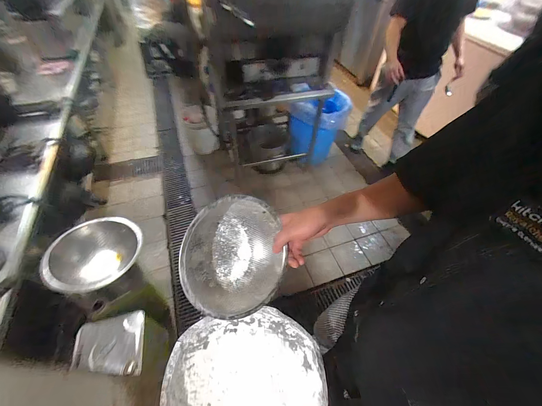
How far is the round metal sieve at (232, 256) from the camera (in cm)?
40.9
